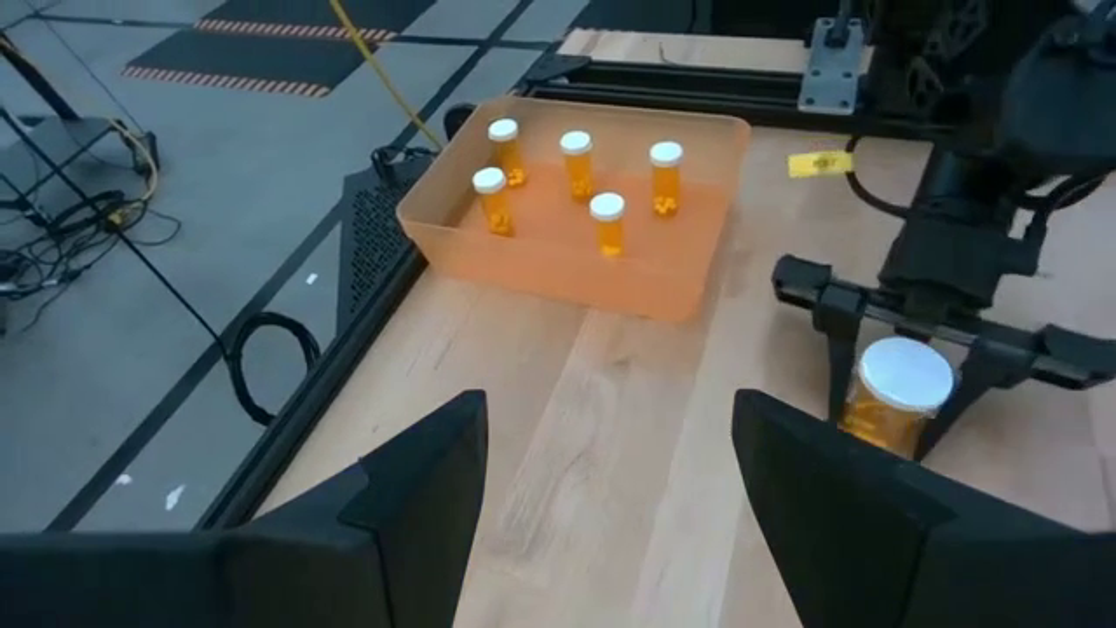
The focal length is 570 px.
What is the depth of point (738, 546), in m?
0.32
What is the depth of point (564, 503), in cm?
35.3
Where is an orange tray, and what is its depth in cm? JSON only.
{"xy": [548, 262], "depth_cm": 42.3}
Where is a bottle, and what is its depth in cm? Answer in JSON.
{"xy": [506, 128], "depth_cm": 51.4}
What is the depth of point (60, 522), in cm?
133.3
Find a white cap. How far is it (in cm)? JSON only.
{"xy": [904, 372], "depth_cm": 30.6}
